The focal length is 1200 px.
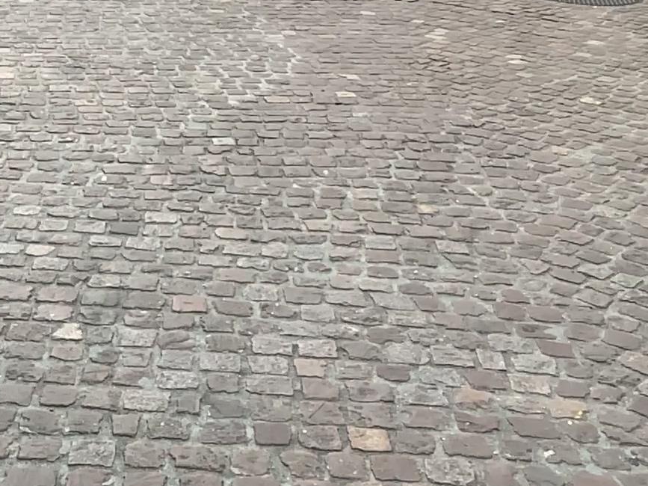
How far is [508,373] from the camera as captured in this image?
9.81 feet

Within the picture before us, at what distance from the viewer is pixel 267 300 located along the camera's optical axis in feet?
10.8

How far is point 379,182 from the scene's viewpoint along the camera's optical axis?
4.38 m

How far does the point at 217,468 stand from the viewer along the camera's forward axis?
2461 millimetres

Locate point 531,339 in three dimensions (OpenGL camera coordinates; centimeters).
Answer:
(53, -25, -319)

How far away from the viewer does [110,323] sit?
3045 millimetres

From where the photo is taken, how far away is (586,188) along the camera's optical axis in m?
4.44

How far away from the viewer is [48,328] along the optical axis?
2.98 metres

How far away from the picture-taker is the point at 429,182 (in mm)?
4421

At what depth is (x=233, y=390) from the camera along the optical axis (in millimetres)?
2778
